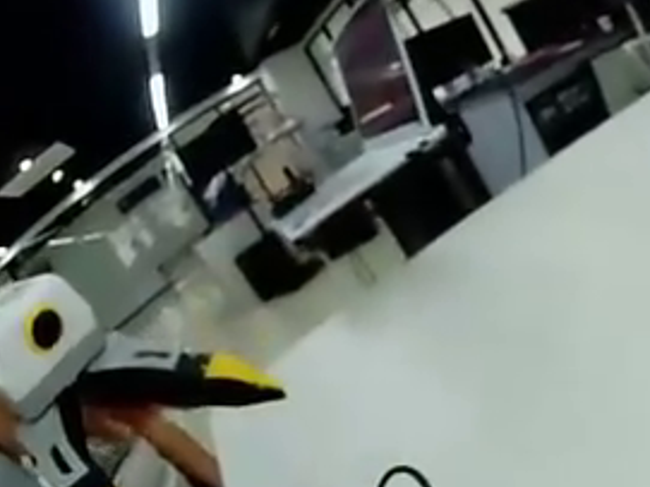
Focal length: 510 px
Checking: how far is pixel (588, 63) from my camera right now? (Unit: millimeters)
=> 1920
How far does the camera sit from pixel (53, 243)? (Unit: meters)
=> 4.916
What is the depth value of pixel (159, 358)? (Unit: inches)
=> 11.4
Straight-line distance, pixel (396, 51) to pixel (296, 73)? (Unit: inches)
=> 181.1
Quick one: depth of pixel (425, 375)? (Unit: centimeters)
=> 37.1
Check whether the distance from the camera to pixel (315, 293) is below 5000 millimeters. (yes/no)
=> yes
